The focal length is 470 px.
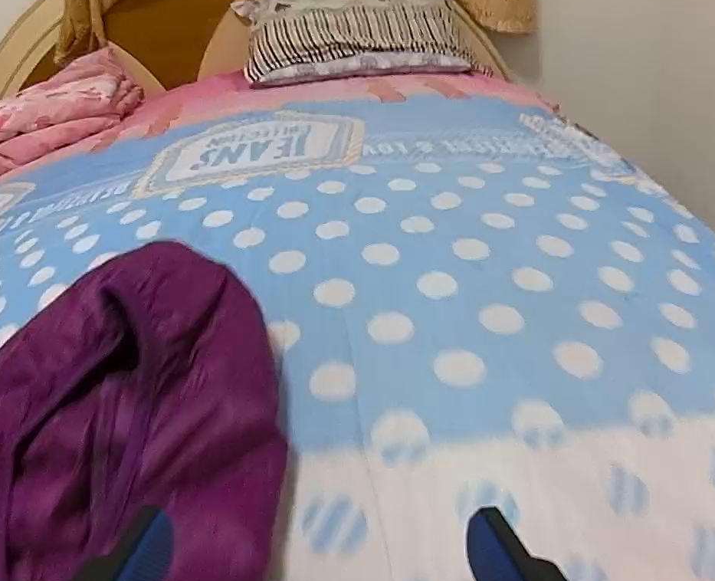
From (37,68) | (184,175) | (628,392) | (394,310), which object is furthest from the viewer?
(37,68)

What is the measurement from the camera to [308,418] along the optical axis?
8.88 inches

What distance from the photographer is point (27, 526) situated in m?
0.153

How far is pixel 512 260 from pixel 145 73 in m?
1.300

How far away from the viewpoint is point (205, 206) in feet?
1.475

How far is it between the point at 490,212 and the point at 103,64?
120.9cm

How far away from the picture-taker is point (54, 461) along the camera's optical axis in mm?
176

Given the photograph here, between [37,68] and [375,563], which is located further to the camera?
[37,68]

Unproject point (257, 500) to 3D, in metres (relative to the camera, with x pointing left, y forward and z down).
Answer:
(0.040, 0.171, 0.084)

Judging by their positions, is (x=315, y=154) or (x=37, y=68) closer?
(x=315, y=154)

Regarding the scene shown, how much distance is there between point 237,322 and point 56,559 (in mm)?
149

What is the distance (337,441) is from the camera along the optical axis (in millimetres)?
213

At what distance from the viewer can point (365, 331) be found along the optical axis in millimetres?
278

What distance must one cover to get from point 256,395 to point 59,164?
2.669 ft

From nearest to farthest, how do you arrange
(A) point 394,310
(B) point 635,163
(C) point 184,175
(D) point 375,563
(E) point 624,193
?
1. (D) point 375,563
2. (A) point 394,310
3. (E) point 624,193
4. (C) point 184,175
5. (B) point 635,163

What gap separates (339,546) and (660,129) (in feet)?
5.566

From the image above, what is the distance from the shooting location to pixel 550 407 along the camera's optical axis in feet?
0.718

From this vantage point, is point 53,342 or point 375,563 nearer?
point 375,563

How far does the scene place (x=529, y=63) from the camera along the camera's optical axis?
1245 millimetres

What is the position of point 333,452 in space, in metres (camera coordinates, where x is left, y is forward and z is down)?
(0.011, 0.208, 0.076)

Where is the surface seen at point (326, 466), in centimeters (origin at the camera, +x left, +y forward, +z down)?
(1.4, 20.2, 8.1)

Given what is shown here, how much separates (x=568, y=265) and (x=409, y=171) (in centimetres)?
21.3

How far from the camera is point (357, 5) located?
3.338 ft
